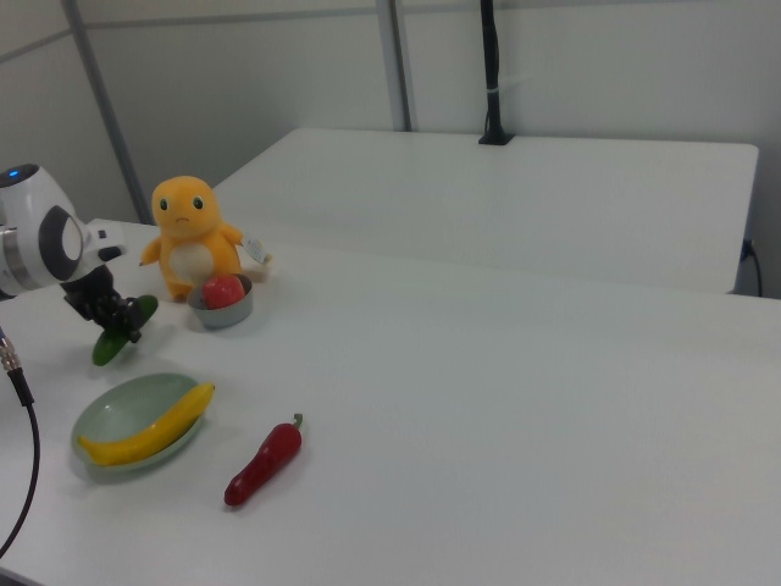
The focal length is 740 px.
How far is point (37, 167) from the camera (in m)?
1.044
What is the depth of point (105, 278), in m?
1.178
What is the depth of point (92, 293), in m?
1.165
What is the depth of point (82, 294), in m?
1.160
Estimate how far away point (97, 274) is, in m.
1.158
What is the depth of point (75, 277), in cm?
112.8
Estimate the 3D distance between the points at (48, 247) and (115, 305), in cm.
22.7
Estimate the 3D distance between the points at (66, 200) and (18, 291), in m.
0.153
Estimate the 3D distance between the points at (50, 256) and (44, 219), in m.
0.057
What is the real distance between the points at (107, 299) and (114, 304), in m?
0.013
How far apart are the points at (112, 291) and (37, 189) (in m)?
0.224
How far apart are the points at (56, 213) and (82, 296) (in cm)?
17.5
